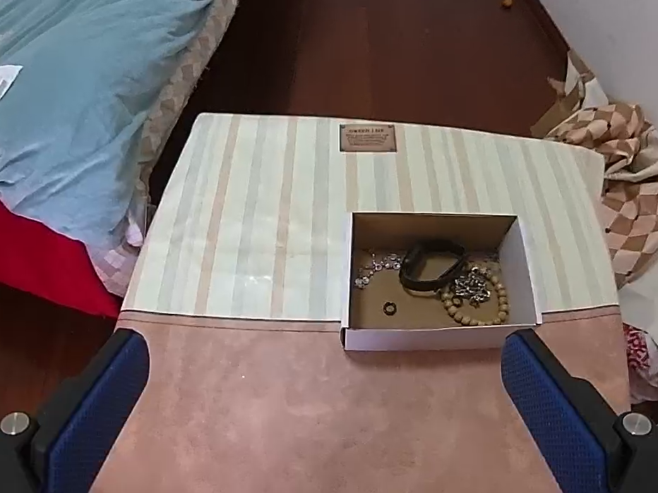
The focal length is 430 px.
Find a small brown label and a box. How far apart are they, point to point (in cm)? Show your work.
Small brown label: at (369, 138), depth ≈ 57.5 cm
Box: at (436, 339), depth ≈ 37.2 cm
Offset across the image ≈ 21.6 cm
Depth offset = 57.5 − 37.2 = 20.3 cm
Straight-line distance = √(offset across the image² + depth offset²) = √(21.6² + 20.3²) = 29.6 cm
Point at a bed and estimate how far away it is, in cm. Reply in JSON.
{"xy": [23, 66], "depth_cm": 46.0}
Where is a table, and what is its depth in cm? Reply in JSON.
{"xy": [320, 468], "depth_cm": 34.5}
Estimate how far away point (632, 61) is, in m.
0.942
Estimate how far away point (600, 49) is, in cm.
111.0
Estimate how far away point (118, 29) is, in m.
0.542
